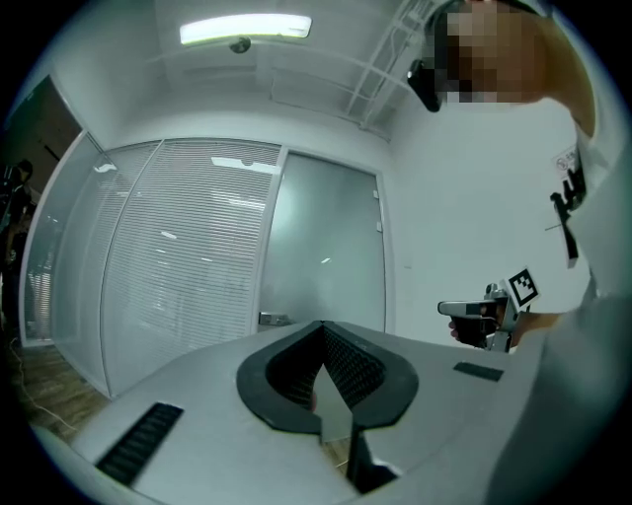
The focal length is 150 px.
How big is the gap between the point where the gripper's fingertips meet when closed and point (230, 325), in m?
0.813

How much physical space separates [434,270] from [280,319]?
0.997 m

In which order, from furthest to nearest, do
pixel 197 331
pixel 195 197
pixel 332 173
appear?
pixel 332 173
pixel 195 197
pixel 197 331

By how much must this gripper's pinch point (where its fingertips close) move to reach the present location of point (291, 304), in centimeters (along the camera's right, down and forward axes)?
(-15.2, 24.9, 70.2)

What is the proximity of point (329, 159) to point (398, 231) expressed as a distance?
31.54 inches

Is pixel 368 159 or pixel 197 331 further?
pixel 368 159

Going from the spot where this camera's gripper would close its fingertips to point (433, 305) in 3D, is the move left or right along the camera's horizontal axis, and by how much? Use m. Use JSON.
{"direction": "right", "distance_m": 0.722}

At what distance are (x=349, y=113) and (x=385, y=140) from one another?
1.824ft

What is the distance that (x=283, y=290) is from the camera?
0.821 meters

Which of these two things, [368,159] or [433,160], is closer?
[433,160]

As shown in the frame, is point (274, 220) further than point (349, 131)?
No

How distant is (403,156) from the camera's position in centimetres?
121.6

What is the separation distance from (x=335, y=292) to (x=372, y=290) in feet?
0.875

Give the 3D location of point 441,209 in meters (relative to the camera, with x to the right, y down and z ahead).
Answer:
(0.845, -0.282, 0.820)

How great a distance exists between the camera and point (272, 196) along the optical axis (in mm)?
906

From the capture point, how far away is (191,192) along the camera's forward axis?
772 millimetres

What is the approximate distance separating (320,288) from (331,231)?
380mm

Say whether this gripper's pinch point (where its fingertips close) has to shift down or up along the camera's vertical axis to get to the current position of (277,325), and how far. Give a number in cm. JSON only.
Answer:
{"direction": "down", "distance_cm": 36.4}

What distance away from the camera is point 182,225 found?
71.8 cm

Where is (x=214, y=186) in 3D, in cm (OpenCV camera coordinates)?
(-67.2, -42.3, 82.4)

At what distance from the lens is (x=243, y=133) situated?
967 mm

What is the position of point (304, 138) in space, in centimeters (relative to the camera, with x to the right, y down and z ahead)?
(-10.8, -97.4, 110.6)

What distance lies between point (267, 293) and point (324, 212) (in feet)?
2.095

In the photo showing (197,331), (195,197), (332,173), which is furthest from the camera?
(332,173)

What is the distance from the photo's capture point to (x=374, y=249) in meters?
1.026

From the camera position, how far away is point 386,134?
1.426m

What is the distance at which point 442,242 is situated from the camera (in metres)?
0.793
